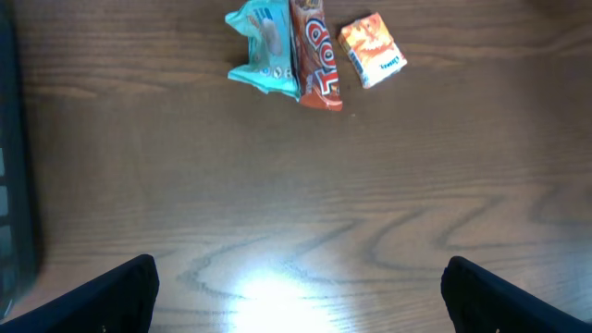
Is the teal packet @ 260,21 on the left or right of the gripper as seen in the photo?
left
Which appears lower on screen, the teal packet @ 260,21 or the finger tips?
the finger tips
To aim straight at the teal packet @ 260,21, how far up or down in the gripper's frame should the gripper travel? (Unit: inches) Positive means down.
-2.8
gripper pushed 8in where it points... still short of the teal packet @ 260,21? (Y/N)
Y
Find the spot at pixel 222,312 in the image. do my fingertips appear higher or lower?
higher
